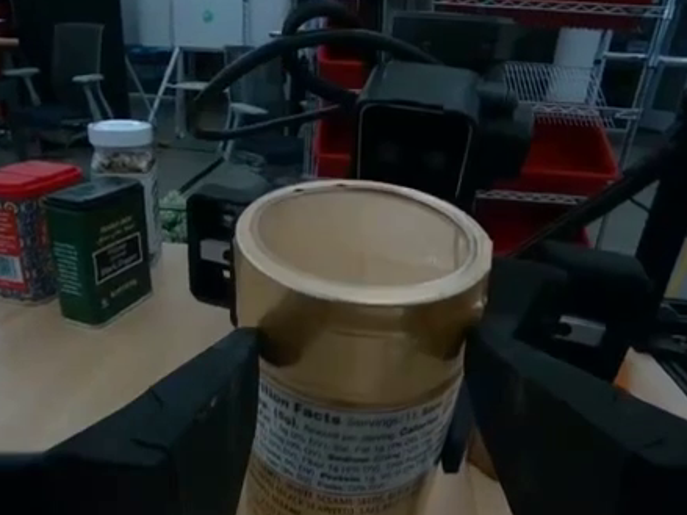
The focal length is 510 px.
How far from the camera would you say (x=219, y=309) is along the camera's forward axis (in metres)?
0.34

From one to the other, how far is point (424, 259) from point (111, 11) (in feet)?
13.89

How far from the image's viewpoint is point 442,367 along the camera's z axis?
4.30 inches

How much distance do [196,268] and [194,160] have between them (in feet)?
13.13

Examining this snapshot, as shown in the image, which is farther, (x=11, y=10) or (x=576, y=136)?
(x=11, y=10)

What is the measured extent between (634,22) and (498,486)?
6.471 feet

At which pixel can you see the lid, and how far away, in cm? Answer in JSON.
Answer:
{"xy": [28, 180], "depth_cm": 31.0}

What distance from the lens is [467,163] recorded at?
0.20 m

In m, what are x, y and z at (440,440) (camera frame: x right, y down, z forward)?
(0.024, 0.045, 0.126)

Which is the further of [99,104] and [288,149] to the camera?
[99,104]

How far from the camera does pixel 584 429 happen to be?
0.226ft

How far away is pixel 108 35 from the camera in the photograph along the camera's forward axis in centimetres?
357.7

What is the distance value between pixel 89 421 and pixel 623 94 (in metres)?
2.88

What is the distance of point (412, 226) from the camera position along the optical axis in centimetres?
12.8

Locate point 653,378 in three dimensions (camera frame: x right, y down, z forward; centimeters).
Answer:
(34.4, 13.4, 57.4)

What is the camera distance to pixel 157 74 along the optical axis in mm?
4785

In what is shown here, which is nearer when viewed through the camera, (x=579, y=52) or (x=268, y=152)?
(x=579, y=52)

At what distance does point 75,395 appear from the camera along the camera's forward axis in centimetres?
25.0
